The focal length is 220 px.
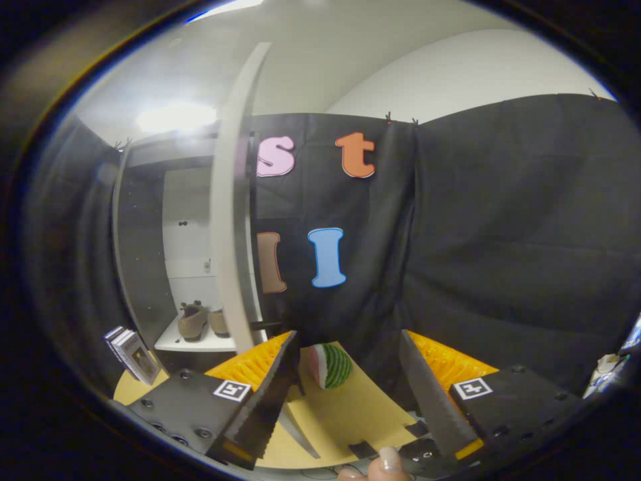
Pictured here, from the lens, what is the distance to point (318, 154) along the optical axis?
927mm

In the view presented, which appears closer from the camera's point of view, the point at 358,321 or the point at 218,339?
the point at 218,339

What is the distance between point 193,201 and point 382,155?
0.848m

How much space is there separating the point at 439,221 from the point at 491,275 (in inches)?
13.92

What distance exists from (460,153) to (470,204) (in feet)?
0.856

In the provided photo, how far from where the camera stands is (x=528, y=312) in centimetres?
43.2

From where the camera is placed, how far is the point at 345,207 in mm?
968

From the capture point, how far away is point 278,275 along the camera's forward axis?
94.8cm

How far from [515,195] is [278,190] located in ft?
3.056

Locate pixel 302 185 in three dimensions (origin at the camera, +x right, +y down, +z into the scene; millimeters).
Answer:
(-83, -276, 932)

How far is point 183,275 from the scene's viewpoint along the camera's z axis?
26.91 inches

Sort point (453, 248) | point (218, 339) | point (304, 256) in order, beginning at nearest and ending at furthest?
point (218, 339) → point (453, 248) → point (304, 256)

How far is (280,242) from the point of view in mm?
941

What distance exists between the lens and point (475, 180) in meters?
0.653

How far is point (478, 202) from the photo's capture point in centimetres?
65.3

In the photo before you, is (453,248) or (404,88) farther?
(404,88)

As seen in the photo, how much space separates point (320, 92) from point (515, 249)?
90.88 inches

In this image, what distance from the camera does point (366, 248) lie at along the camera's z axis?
99.6cm

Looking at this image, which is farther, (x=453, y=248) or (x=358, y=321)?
(x=358, y=321)

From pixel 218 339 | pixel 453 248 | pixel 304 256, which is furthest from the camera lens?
pixel 304 256

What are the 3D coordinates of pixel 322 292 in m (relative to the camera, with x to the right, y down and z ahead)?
(0.006, 0.278, 1.005)

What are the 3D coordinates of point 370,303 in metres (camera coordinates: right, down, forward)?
(0.243, 0.365, 1.037)

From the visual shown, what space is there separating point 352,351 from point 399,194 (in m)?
0.982
